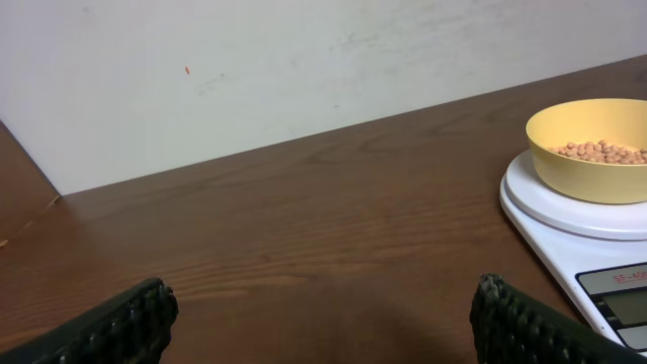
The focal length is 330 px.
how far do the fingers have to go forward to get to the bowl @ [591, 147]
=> Something like 8.8 in.
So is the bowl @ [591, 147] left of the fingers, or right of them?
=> Looks like right.
